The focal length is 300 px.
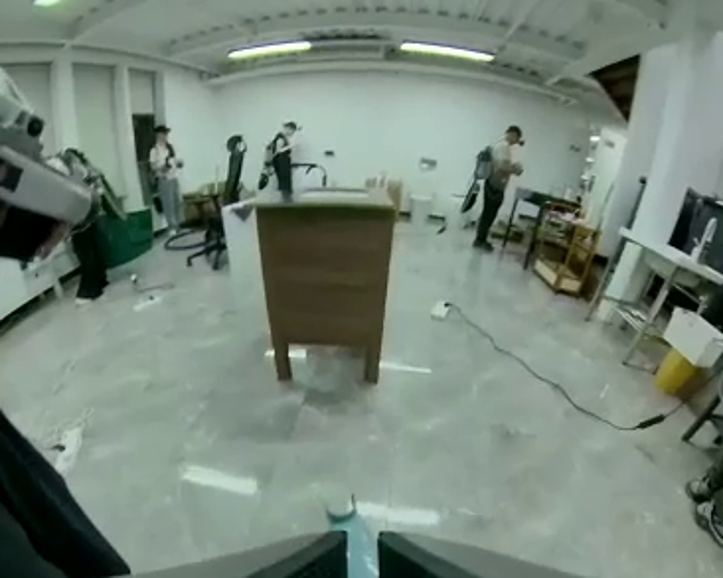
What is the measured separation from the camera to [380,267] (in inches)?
42.76

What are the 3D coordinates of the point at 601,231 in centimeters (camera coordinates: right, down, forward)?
(228.7, -70.0, 253.9)

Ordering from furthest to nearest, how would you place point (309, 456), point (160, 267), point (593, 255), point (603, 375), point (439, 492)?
point (160, 267), point (593, 255), point (603, 375), point (309, 456), point (439, 492)

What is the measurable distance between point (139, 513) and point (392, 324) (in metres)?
1.57

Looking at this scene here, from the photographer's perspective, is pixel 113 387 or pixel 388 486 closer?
pixel 388 486

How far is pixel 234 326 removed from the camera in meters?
1.73

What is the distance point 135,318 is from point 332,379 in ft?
5.16

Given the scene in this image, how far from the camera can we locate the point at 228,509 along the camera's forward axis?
69.2 cm

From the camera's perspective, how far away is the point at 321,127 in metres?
5.12

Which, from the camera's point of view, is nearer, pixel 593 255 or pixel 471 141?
pixel 593 255

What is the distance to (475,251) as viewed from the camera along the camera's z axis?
3714 millimetres

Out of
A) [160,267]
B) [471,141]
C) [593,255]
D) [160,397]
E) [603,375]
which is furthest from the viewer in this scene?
[471,141]

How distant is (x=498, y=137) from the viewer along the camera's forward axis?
4857 millimetres

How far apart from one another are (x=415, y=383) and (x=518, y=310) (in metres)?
1.33

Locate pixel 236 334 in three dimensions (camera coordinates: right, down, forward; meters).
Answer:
(-0.728, 0.236, 1.651)

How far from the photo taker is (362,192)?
4.656 feet

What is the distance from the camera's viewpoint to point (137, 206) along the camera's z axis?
3744mm

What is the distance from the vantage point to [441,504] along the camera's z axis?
2.451ft

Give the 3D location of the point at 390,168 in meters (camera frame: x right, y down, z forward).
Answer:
(0.480, -2.100, 5.287)

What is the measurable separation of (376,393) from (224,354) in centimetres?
83.3

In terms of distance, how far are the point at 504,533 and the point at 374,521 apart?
0.42 m

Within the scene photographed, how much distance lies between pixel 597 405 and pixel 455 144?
16.037 feet

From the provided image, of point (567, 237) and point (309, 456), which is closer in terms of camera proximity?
point (309, 456)
